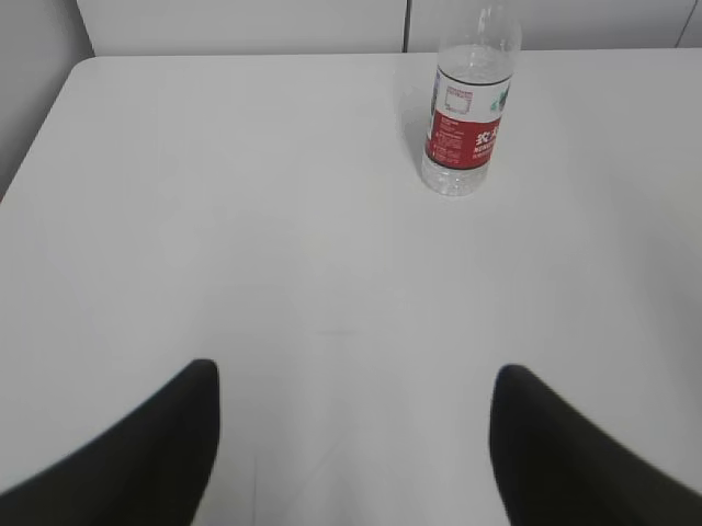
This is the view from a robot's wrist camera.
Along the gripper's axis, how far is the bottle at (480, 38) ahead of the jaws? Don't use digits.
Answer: Thirty-four centimetres.
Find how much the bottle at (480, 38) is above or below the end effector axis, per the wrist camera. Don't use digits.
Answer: Seven centimetres up.
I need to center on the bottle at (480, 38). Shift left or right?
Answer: Right.
